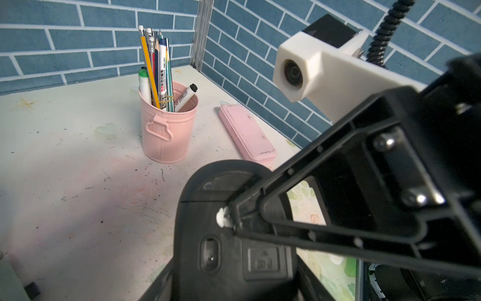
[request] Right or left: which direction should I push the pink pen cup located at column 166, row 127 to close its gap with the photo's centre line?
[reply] right
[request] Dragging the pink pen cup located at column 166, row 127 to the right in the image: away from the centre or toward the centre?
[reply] toward the centre
